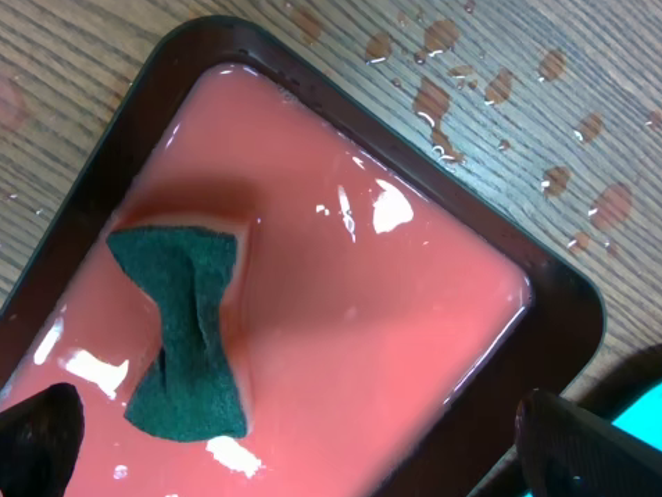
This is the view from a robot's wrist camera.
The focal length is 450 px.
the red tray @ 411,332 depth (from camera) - 20.6 cm
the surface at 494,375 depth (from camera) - 20.5 cm
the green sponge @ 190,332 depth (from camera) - 16.7 cm
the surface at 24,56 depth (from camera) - 16.7 cm
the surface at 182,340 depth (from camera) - 16.7 cm
